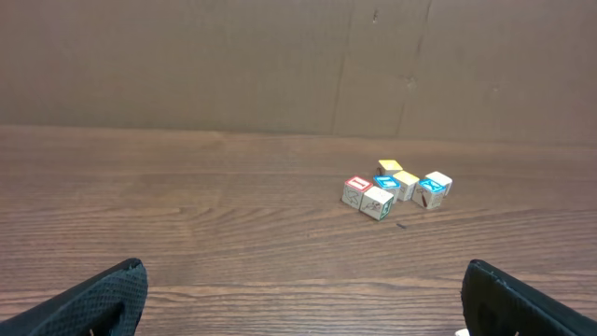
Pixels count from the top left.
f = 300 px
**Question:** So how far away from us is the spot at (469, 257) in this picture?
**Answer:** About 14.0 inches.

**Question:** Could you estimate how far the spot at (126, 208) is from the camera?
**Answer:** About 14.8 inches.

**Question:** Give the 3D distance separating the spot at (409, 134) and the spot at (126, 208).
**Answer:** About 21.9 inches.

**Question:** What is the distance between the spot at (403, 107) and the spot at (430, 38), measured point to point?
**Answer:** About 5.4 inches.

